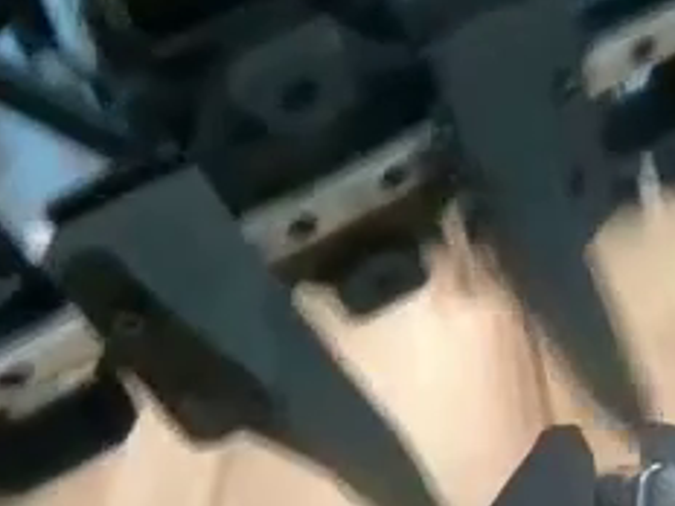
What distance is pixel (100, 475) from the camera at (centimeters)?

41.4 cm.

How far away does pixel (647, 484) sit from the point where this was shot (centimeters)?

8.3 cm.

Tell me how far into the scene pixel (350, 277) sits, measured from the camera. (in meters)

0.221 m.

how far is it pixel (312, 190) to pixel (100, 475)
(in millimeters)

259 mm.

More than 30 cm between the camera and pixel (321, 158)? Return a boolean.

False

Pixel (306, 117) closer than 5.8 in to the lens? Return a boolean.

False

